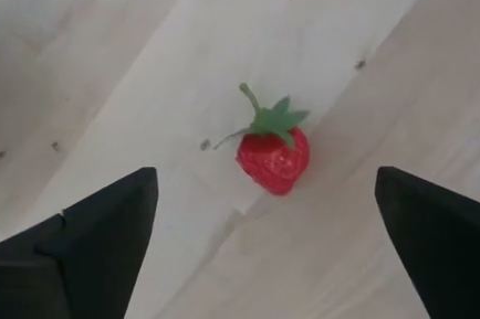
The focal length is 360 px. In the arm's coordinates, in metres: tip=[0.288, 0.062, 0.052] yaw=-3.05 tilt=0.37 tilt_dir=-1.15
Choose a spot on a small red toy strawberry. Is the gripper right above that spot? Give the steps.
Small red toy strawberry: at (274, 151)
Going straight down, the gripper lands at: (274, 169)
Error right in the image ≈ 0.000 m
Error up in the image ≈ 0.008 m
Image right, in the arm's axes = (cos(yaw), sin(yaw)) = (cos(-3.05), sin(-3.05)) = (-0.996, -0.091)
Image up, in the arm's axes = (-sin(yaw), cos(yaw)) = (0.091, -0.996)
Move = error right × image right + error up × image up = 0.000 × (-0.996, -0.091) + 0.008 × (0.091, -0.996) = (0.001, -0.008) m
Goal = tip + move = (0.288, 0.062) + (0.001, -0.008) = (0.289, 0.054) m
Distance to move = √(0.001² + (-0.008)²) = 0.008 m
Lined up (within 0.02 m)? 0.008 < 0.02, so yes
